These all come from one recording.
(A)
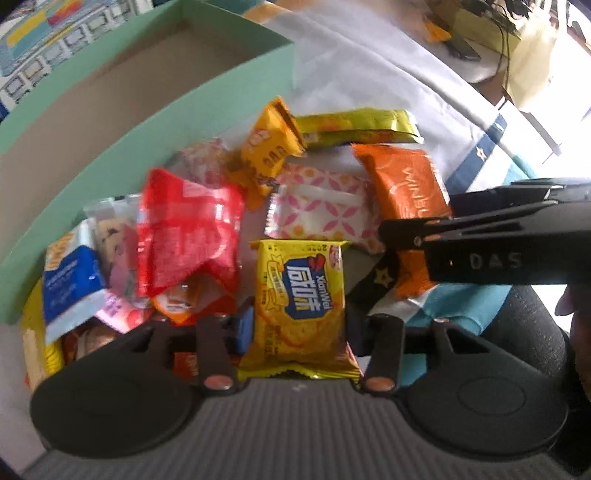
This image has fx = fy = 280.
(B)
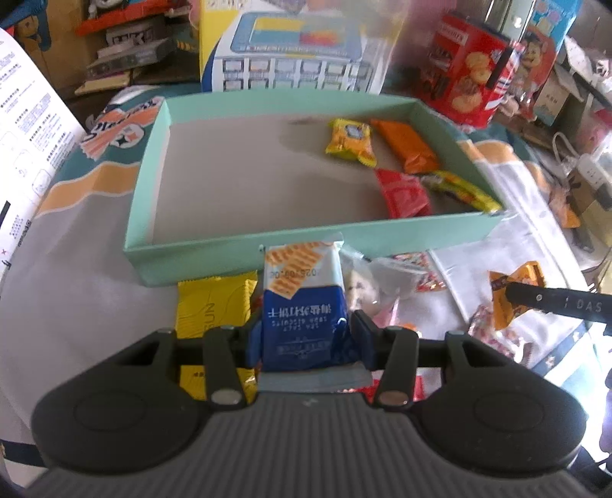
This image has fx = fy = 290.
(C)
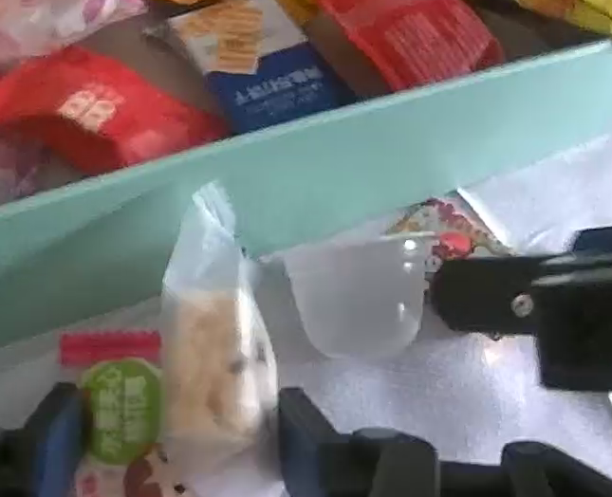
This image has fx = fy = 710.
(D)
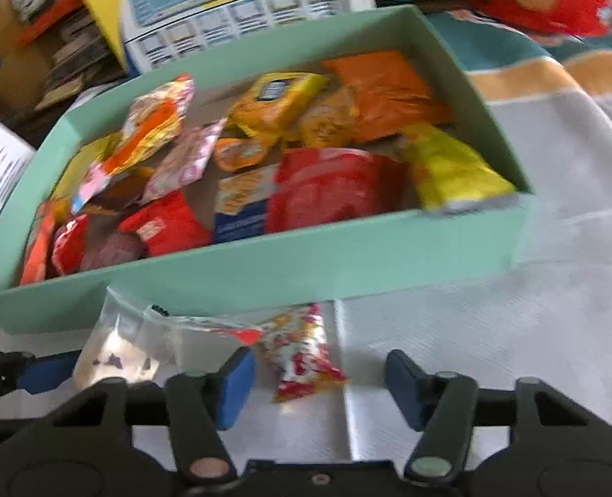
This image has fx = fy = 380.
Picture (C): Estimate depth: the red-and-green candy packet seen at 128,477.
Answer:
The distance from the camera to the red-and-green candy packet seen at 128,477 is 0.132 m.
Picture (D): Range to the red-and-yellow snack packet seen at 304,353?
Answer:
The distance from the camera to the red-and-yellow snack packet seen at 304,353 comes out to 0.169 m.
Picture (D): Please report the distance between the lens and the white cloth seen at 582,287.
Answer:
The distance from the camera to the white cloth seen at 582,287 comes out to 0.155 m.
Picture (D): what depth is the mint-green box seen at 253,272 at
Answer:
In camera coordinates, the mint-green box seen at 253,272 has a depth of 0.169 m.
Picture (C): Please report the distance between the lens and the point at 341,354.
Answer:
The point at 341,354 appears at a camera distance of 0.190 m.
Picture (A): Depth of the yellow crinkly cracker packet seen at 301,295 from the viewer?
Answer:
Along the camera's viewing axis, the yellow crinkly cracker packet seen at 301,295 is 0.139 m out.
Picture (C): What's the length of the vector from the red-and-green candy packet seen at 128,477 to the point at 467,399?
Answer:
The real-world distance between the red-and-green candy packet seen at 128,477 and the point at 467,399 is approximately 0.103 m.
